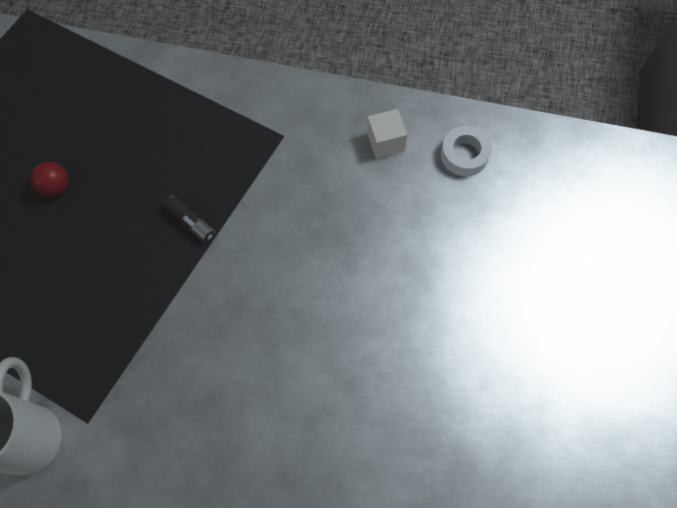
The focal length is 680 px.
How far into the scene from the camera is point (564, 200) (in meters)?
0.768

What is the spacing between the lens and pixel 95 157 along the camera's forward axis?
79.7cm

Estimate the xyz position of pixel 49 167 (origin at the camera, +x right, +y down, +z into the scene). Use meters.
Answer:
(-0.320, -0.096, 0.749)

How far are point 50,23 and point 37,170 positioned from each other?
242 millimetres

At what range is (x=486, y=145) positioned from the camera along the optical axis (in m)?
0.773

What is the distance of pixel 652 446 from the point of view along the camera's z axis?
0.669 metres

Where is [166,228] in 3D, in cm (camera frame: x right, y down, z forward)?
(-19.4, -2.9, 76.2)

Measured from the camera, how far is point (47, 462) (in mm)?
666

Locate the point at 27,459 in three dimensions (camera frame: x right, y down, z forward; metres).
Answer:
(-0.288, 0.190, 0.625)

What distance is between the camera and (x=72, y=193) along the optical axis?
0.780 m

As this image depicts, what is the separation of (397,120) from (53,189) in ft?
1.288

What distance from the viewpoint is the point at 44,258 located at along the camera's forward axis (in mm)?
751

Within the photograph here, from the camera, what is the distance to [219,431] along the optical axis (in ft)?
2.229

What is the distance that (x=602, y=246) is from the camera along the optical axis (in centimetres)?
74.7
